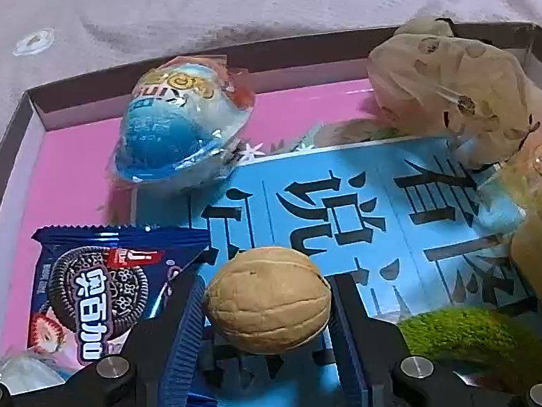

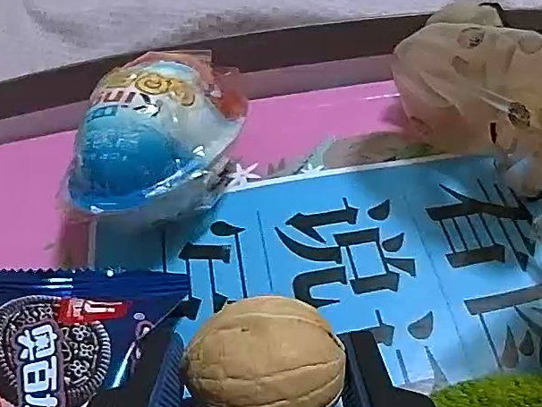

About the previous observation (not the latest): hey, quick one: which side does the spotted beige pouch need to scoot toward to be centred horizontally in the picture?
left
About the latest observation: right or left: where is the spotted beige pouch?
right
